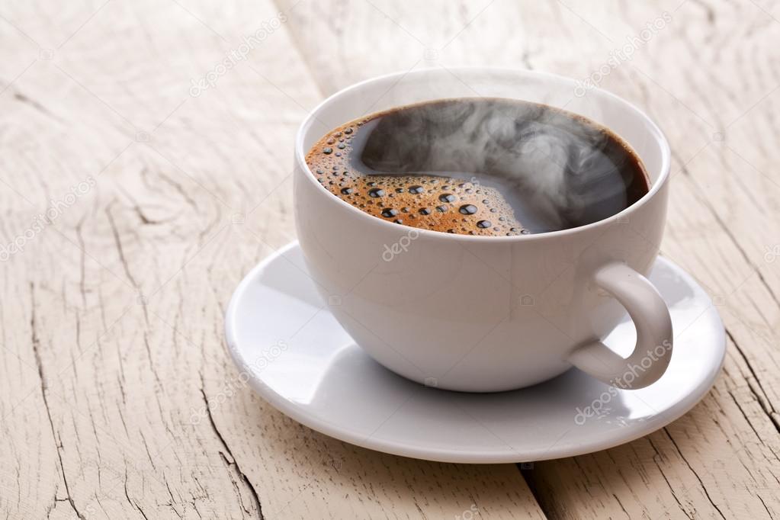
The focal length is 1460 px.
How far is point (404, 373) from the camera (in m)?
0.423
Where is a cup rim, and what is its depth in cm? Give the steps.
Position in the image: (488, 238)
Edges: (295, 150), (669, 169)
Size in the image = sqrt((669 - 295)^2 + (169 - 150)^2) = 374 px
Actual size: about 10.7 cm
Distance from the camera = focal length * actual size / size in the image = 1460 * 10.7 / 374 = 41.8 cm
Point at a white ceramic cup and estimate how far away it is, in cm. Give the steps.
Position in the image: (488, 277)
Edges: (295, 209), (663, 303)
Size in the image = sqrt((663 - 295)^2 + (303 - 209)^2) = 380 px
Actual size: about 10.5 cm
Distance from the camera = focal length * actual size / size in the image = 1460 * 10.5 / 380 = 40.3 cm
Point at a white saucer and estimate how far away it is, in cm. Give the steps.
Position in the image: (444, 418)
Edges: (233, 359), (701, 394)
Size in the image = sqrt((701 - 233)^2 + (394 - 359)^2) = 469 px
Actual size: about 13.5 cm
Distance from the camera = focal length * actual size / size in the image = 1460 * 13.5 / 469 = 42.0 cm
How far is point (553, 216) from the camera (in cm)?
41.7
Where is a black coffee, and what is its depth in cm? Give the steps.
Position in the image: (479, 166)
Edges: (306, 159), (645, 175)
Size in the image = sqrt((645 - 306)^2 + (175 - 159)^2) = 339 px
Actual size: about 10.2 cm
Distance from the camera = focal length * actual size / size in the image = 1460 * 10.2 / 339 = 43.9 cm
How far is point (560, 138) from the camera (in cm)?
44.7
